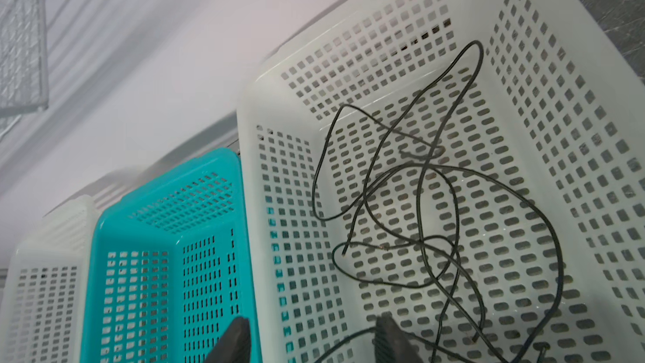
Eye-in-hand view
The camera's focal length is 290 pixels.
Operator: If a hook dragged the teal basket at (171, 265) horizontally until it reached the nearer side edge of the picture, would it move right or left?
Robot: left
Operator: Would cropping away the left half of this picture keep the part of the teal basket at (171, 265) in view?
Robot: no
